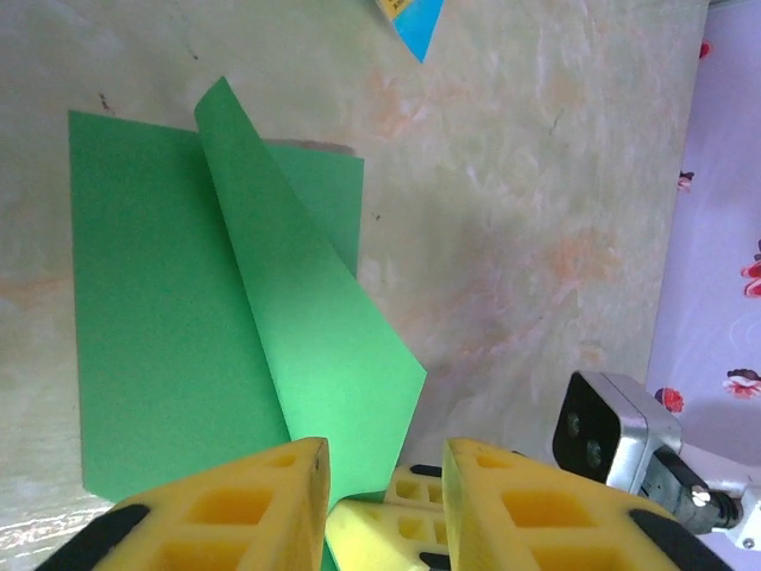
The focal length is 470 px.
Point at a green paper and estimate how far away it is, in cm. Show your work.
Pixel: (347, 377)
Edges: (196, 120), (394, 467)
Span in the image = sqrt((394 - 196)**2 + (467 - 120)**2) = 400 px
Physical span ~ 12.7 cm
Depth = focal length * physical span / span in the image = 470 * 12.7 / 400 = 14.9 cm
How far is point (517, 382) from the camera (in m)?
0.32
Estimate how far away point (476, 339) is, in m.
0.27
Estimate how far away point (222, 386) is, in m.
0.15
